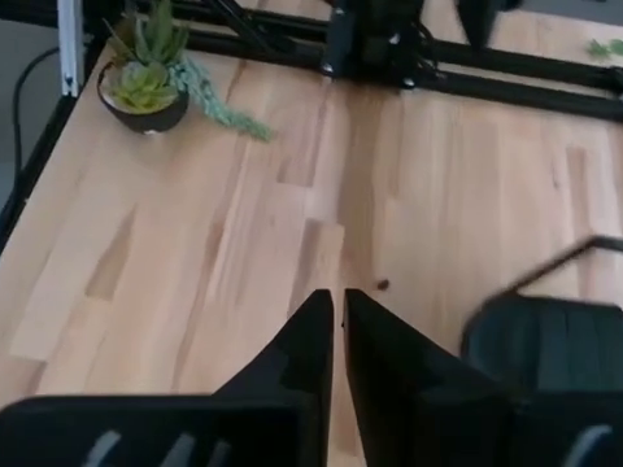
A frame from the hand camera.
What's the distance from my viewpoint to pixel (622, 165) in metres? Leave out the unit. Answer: 0.542
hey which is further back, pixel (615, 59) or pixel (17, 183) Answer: pixel (615, 59)
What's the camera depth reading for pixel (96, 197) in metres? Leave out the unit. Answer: 0.482
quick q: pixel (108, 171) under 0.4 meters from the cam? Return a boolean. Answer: False
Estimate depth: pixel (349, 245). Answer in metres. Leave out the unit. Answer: 0.477
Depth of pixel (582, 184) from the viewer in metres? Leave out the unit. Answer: 0.527
